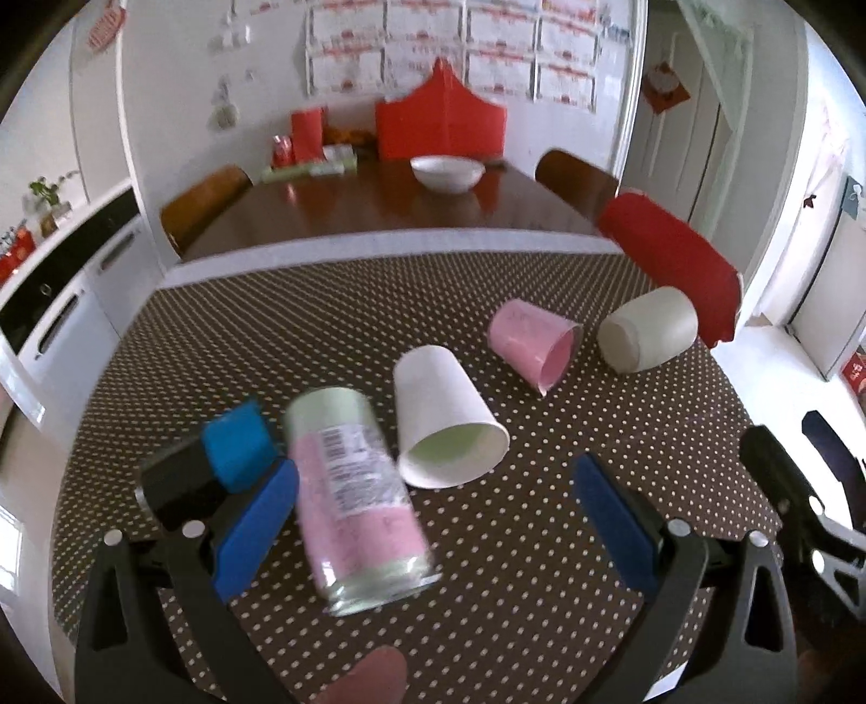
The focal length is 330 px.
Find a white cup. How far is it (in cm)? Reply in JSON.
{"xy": [444, 417], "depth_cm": 19.4}
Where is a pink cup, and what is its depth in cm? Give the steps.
Pixel: (533, 344)
Endpoints: (517, 372), (544, 309)
Apparent span = √((544 − 517)² + (372 − 309)²) = 69 px
Actual span ≈ 6.0 cm
Depth = focal length × actual span / apparent span = 330 × 6.0 / 69 = 28.7 cm
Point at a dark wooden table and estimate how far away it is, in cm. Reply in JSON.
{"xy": [379, 212], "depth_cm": 58.5}
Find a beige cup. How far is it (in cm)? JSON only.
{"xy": [647, 333], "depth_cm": 27.0}
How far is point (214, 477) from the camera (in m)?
0.164
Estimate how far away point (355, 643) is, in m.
0.149
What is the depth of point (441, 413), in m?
0.198
